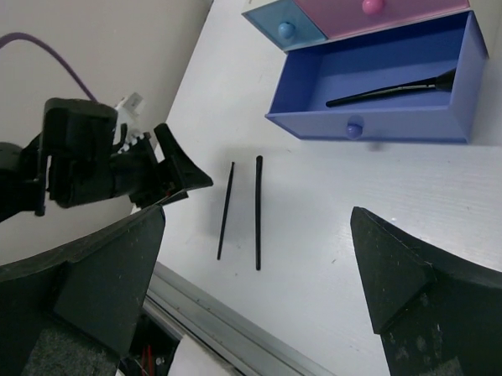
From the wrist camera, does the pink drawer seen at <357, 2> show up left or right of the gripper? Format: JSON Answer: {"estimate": "right"}
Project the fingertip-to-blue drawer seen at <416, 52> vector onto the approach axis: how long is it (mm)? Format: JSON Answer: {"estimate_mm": 283}
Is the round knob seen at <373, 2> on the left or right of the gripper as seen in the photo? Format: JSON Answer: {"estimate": "right"}
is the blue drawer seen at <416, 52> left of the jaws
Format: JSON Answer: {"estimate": false}
